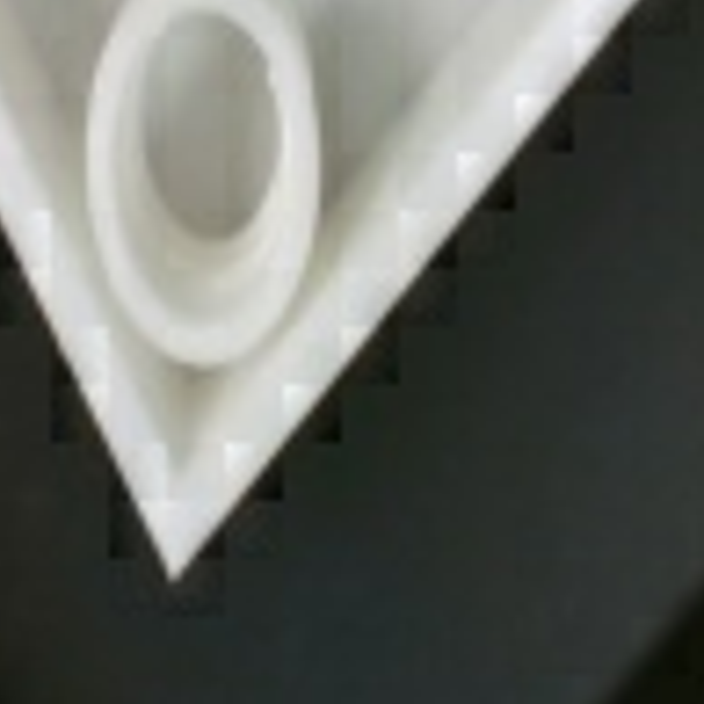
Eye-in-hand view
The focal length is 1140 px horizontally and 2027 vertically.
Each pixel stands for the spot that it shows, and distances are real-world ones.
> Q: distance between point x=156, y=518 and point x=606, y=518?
8.3 centimetres
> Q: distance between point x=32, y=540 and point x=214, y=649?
3.3 centimetres
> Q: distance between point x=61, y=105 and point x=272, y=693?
6.9 centimetres
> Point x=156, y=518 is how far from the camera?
15.9 centimetres
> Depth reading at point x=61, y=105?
17.5 centimetres
